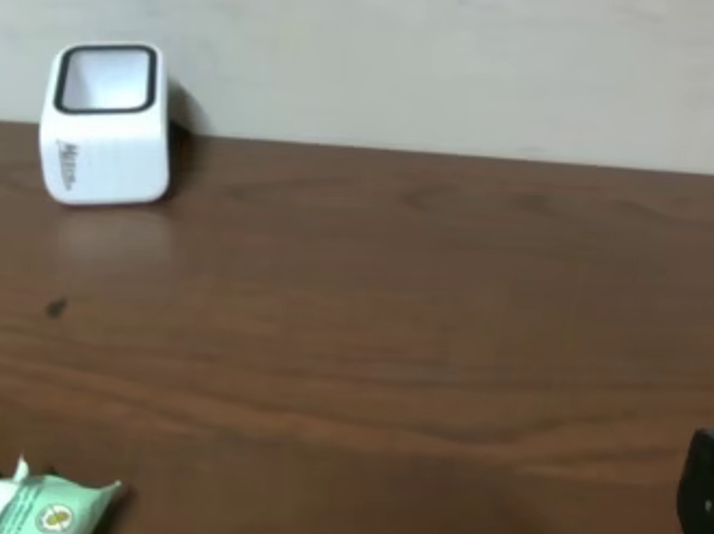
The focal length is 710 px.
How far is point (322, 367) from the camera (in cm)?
36.8
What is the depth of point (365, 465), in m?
0.31
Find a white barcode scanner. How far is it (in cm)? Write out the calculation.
Location: (105, 122)
Edges: (40, 123), (168, 123)
Size in the image = 168 - 40 = 128 px
True size ~ 8.8 cm
Depth = focal length * true size / size in the image = 710 * 8.8 / 128 = 48.8 cm
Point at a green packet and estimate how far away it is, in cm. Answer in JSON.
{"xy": [37, 517], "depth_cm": 25.4}
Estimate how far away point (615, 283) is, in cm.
44.4
